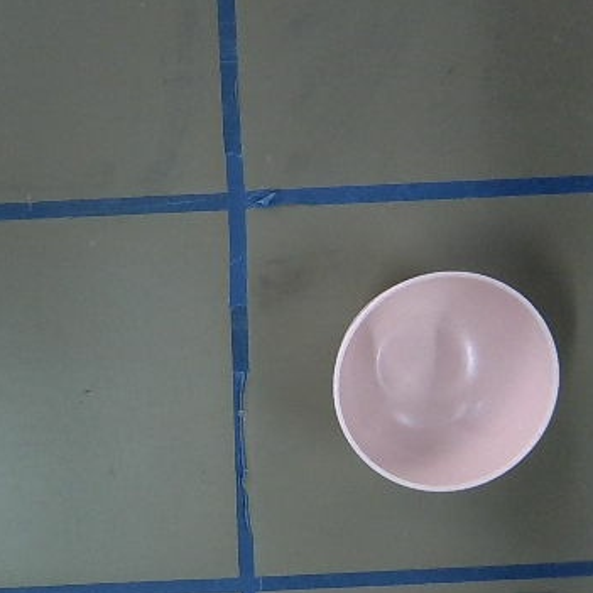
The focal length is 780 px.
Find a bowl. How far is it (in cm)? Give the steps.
Position in the image: (446, 382)
Edges: (446, 272), (446, 490)
Size in the image = 490 − 272 = 218 px
Actual size ≈ 11.7 cm
Depth = focal length × actual size ÷ size in the image = 780 × 11.7 ÷ 218 = 41.9 cm
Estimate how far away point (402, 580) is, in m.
0.489
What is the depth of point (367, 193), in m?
0.447
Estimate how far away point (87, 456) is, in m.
0.472
